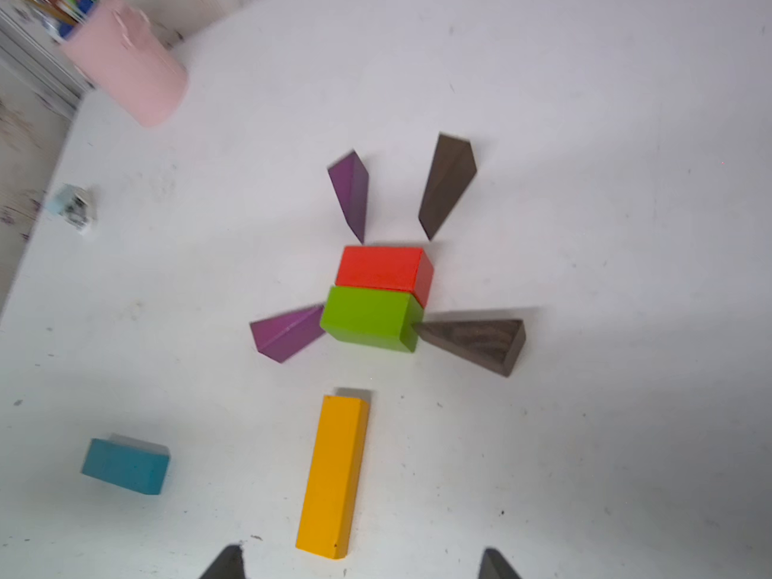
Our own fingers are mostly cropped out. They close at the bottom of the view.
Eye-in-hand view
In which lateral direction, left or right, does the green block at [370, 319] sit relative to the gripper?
My answer: right.
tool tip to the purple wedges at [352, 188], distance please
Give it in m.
Roughly 0.27 m.
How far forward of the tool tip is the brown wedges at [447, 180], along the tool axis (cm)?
Something like 23 cm.
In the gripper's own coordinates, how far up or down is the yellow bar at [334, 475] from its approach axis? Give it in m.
It's 0.09 m down.
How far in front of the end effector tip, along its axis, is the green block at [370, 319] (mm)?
176 mm from the fingertips.
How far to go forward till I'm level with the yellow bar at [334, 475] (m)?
0.13 m ahead.
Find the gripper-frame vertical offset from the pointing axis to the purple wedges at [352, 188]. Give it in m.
Shift 0.05 m up.
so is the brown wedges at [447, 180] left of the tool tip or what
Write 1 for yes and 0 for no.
0
